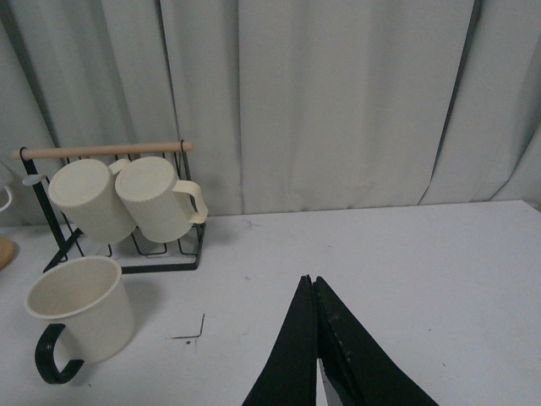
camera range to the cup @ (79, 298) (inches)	16
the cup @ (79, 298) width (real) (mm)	83
